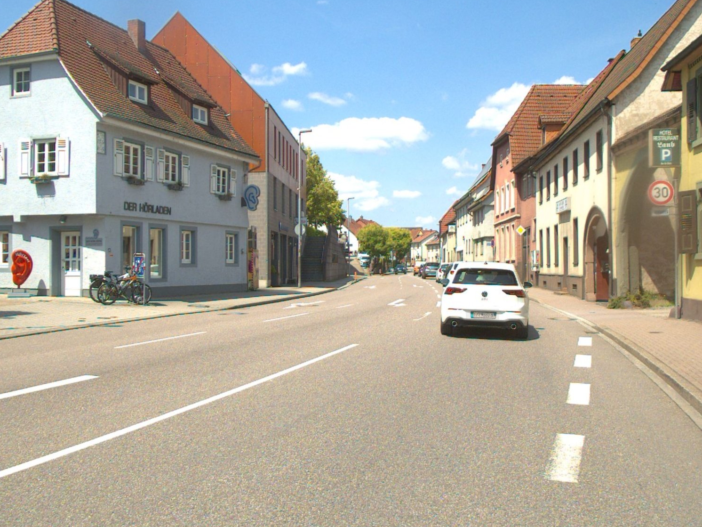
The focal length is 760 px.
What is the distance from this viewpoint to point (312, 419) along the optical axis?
734 centimetres

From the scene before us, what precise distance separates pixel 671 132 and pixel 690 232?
243 cm

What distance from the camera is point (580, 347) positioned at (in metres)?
13.9

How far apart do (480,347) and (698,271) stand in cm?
720

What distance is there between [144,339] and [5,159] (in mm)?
14245

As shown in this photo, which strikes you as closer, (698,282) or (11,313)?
(698,282)

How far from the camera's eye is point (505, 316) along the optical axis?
47.5 ft

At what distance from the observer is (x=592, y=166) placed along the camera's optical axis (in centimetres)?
2722

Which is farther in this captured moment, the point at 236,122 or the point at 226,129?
the point at 236,122

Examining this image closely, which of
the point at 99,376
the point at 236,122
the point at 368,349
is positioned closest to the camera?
the point at 99,376

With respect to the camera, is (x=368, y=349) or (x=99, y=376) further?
(x=368, y=349)

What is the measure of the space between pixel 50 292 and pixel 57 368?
53.7ft

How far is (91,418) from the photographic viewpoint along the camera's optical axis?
7.15 meters

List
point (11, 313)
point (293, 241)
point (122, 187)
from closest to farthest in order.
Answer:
1. point (11, 313)
2. point (122, 187)
3. point (293, 241)

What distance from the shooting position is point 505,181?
5190 cm

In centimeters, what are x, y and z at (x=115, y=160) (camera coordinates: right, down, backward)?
(-788, -328, -2522)

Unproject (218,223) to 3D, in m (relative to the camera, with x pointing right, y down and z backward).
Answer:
(-5.54, -1.56, -31.53)

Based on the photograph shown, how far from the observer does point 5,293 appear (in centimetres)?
2622

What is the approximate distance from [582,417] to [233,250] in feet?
88.2

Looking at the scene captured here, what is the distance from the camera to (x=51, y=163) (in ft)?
82.7

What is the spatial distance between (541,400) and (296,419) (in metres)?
3.01

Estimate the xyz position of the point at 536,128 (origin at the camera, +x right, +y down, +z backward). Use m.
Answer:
(10.59, -7.35, -43.62)

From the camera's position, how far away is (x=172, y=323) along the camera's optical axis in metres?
19.1
